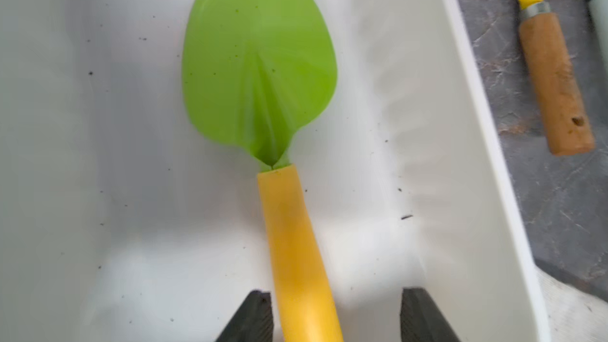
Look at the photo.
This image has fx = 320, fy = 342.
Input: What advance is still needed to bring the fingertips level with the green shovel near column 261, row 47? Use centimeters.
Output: Around 7.6 centimeters
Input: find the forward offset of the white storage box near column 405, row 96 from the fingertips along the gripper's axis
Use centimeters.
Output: Around 8.0 centimeters
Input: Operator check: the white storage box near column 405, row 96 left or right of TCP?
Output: Right
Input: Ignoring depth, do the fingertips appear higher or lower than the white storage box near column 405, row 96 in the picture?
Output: Lower
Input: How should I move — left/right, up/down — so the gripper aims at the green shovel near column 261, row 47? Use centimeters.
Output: 3.0 centimeters left, 5.4 centimeters up
